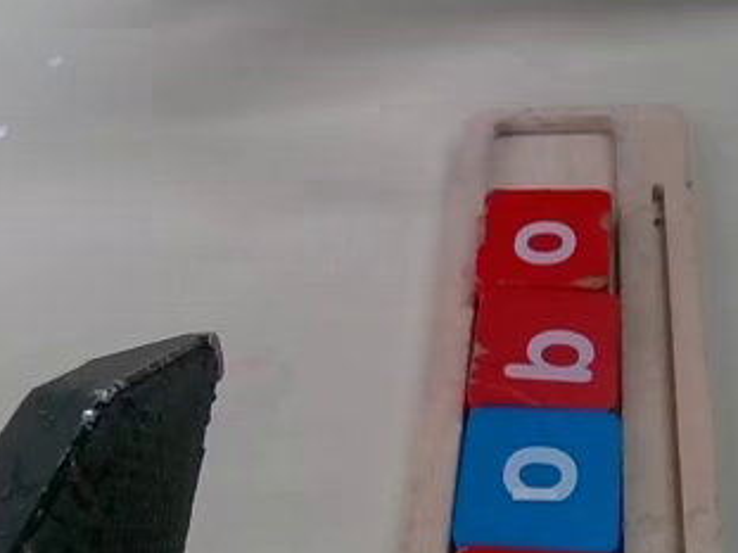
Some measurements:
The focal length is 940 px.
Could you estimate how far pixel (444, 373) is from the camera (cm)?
roughly 19.5 cm
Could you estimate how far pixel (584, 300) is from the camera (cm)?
roughly 19.6 cm
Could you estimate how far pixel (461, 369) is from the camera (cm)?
roughly 19.4 cm
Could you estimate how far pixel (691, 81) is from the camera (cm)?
roughly 25.0 cm
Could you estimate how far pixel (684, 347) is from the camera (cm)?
roughly 18.9 cm
